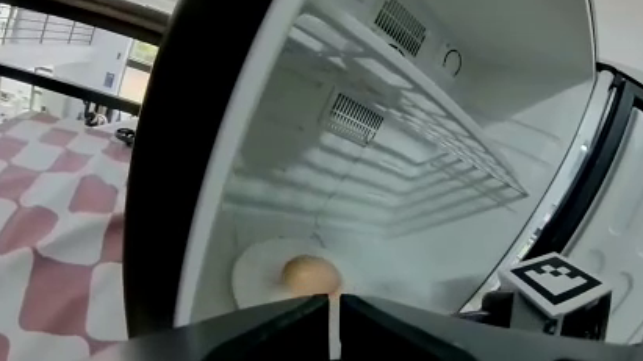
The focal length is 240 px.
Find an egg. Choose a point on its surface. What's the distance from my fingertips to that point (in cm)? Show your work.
Where the fingertips would meet: pixel (349, 292), depth ≈ 11.0 cm
Egg: pixel (305, 274), depth ≈ 20.7 cm
Ahead = object depth - fingertip depth = 20.7 - 11.0 = 9.7 cm
Right of the fingertips ≈ -3.3 cm
Down from the fingertips ≈ 3.0 cm
Distance = √(ahead² + right² + down²) = √(9.7² + (-3.3)² + 3.0²) = 10.7 cm
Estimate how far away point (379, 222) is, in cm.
45.0
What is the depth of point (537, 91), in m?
0.28
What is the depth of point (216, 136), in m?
0.06
